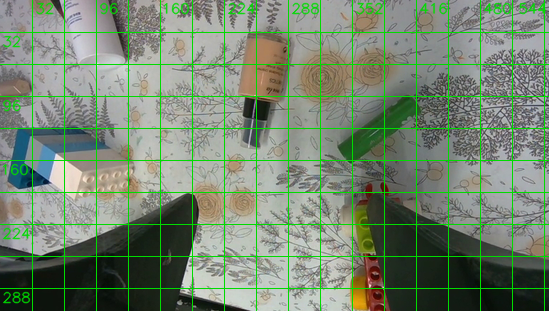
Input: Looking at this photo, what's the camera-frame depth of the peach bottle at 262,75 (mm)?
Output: 251mm
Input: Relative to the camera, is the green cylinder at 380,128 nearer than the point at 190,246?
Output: no
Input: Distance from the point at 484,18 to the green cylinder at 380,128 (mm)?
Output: 108mm
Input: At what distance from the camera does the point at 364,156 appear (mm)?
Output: 261mm
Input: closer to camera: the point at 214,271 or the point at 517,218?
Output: the point at 517,218
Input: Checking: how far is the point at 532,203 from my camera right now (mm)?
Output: 219mm
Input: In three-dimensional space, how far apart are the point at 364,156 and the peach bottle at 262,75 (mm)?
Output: 109mm
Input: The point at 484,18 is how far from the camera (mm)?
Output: 221mm
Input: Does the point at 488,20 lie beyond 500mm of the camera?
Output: no
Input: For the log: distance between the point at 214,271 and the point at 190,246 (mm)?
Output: 208mm
